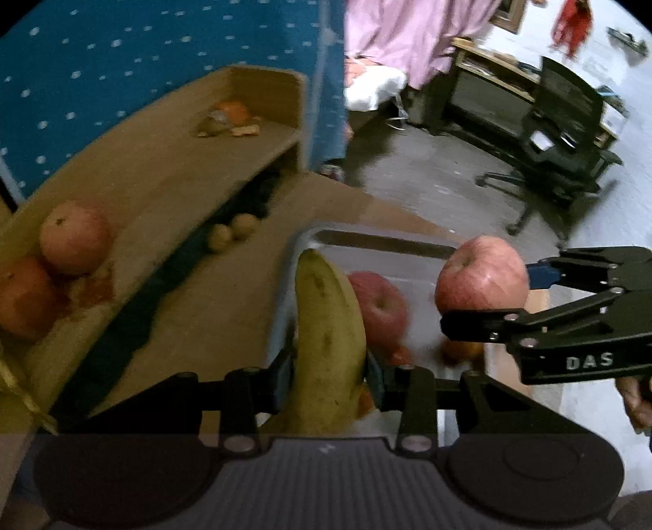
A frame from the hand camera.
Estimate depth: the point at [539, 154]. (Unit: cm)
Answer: 111.9
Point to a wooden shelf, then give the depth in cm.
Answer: [170, 163], 27.8 cm
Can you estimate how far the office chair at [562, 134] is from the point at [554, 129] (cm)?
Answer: 7.0
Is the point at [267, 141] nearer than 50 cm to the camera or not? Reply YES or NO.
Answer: YES
